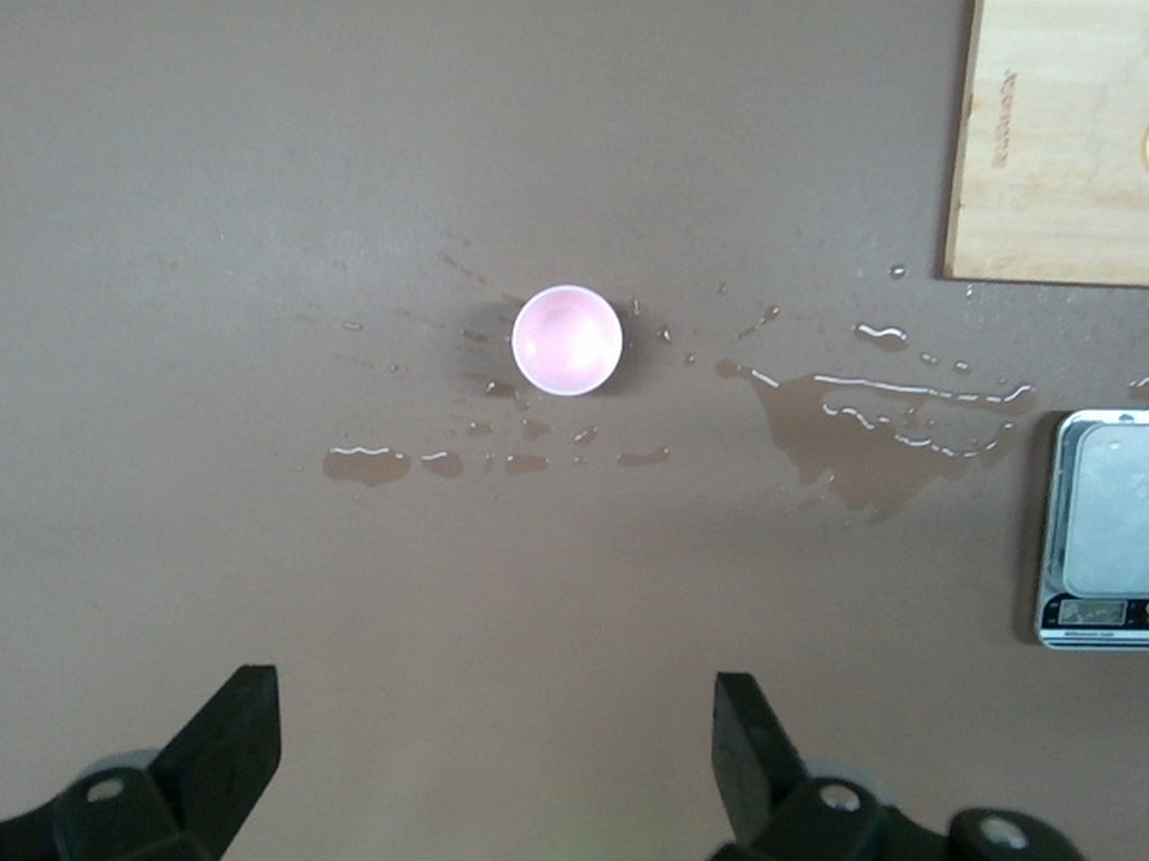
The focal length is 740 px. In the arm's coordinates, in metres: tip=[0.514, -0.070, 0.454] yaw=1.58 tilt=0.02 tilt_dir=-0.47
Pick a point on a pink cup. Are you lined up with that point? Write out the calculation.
Pink cup: at (565, 331)
Spot straight below the gripper: (537, 450)
Gap right in the image ~ 0.025 m
Gap up in the image ~ 0.097 m
Image right, in the arm's axes = (cos(yaw), sin(yaw)) = (cos(1.58), sin(1.58)) = (-0.009, 1.000)
Image up, in the arm's axes = (-sin(yaw), cos(yaw)) = (-1.000, -0.009)
Move = gap right * image right + gap up * image up = 0.025 * (-0.009, 1.000) + 0.097 * (-1.000, -0.009) = (-0.097, 0.024) m
Goal = tip + move = (0.514, -0.070) + (-0.097, 0.024) = (0.417, -0.046) m
Length of the move = sqrt((-0.097)**2 + 0.024**2) = 0.100 m
Lined up (within 0.02 m)? 0.100 >= 0.02, so no
